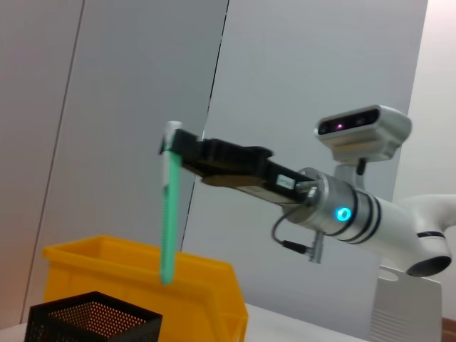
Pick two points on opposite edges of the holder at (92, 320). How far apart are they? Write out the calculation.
Physical size: about 9.8 cm
Edges: (28, 316), (162, 316)
Apparent size = 162 - 28 = 134 px
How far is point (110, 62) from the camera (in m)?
0.632
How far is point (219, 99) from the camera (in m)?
0.948
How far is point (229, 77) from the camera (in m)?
0.946
